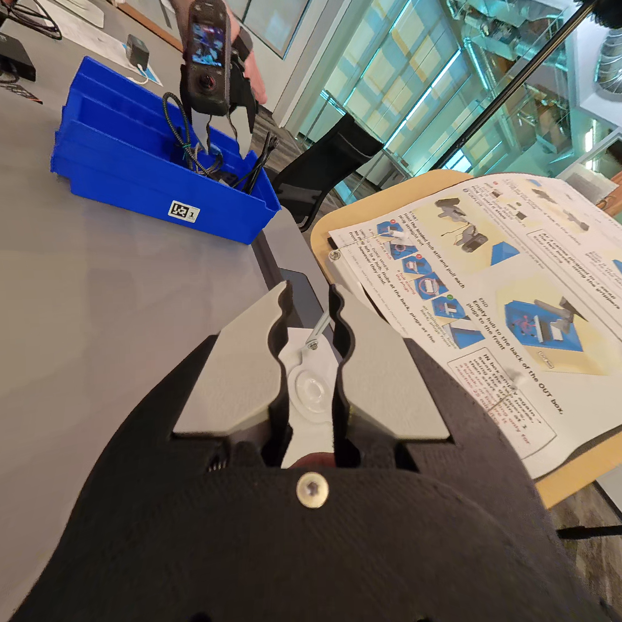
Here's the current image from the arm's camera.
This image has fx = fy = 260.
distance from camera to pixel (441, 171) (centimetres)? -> The depth is 35.0 cm.
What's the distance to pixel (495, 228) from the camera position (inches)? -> Depth: 11.8 in.
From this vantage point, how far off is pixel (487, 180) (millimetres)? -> Estimated at 335 mm.
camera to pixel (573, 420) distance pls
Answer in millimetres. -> 214 mm, roughly.
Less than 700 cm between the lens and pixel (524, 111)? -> Yep.
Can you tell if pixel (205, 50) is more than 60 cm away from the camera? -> Nope.
